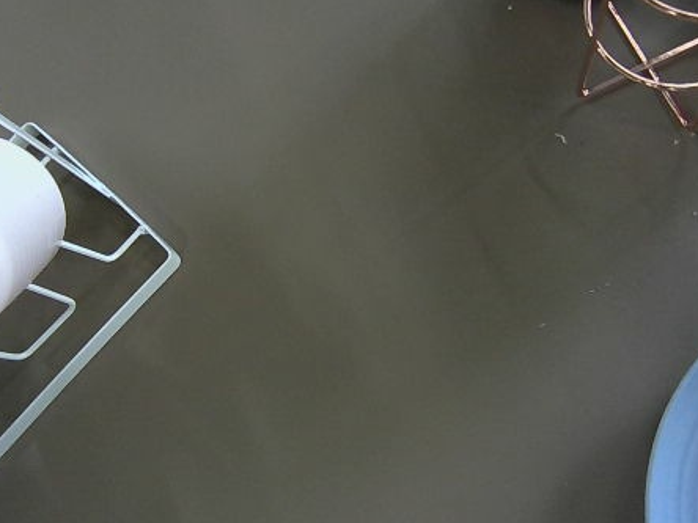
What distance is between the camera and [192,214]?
0.42 meters

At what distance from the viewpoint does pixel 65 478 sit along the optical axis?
39.7 cm

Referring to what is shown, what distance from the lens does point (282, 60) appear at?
438mm

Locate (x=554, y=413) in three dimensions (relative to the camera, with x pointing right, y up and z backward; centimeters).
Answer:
(10.4, -7.7, -36.7)

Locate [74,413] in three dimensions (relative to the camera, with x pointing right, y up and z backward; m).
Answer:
(-0.151, -0.084, -0.405)

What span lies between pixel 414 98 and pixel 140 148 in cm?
16.4

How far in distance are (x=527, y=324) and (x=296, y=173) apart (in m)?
0.15

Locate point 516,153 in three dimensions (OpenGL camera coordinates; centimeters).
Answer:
(9.3, 6.0, -40.3)

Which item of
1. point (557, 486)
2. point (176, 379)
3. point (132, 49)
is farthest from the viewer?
point (132, 49)

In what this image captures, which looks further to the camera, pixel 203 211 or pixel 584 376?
pixel 203 211

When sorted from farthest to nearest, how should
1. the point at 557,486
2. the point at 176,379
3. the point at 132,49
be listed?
the point at 132,49, the point at 176,379, the point at 557,486

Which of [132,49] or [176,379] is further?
[132,49]

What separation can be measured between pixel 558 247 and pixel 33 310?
296 millimetres

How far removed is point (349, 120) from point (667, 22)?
187 mm

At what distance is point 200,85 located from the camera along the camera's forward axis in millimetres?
442

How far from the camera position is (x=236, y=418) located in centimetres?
39.1

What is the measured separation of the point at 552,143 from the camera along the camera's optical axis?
401 mm

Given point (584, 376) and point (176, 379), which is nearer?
point (584, 376)

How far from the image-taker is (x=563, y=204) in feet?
1.29

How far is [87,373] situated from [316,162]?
174 millimetres

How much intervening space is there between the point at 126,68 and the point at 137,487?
0.25m

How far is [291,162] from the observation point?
42.1 cm

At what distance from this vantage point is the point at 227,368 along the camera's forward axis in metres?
0.40
